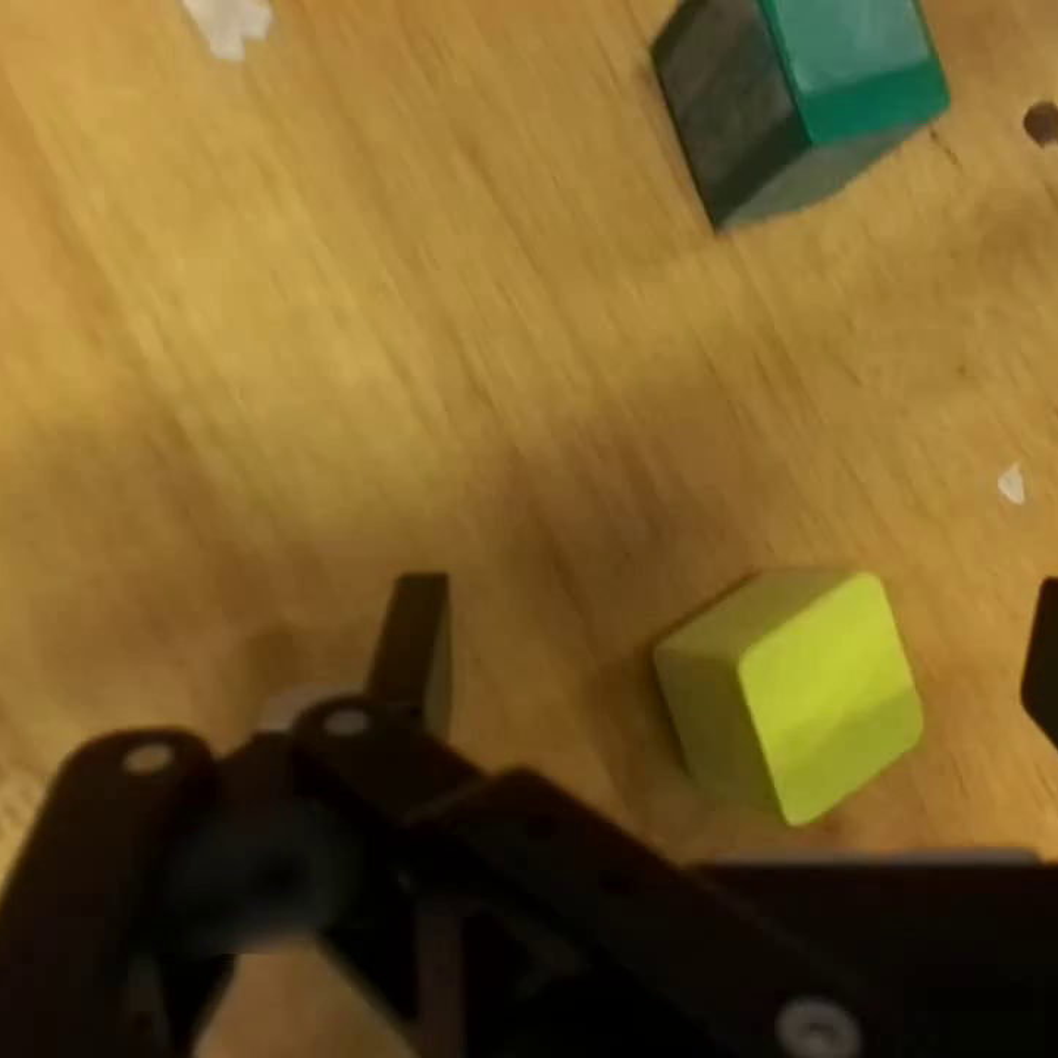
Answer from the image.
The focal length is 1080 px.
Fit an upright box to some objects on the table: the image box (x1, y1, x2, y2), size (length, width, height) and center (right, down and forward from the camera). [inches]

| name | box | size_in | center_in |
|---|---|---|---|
| yellow cube | [654, 570, 923, 824] | [1.3, 1.3, 1.5] | [1.6, 1.0, 7.2] |

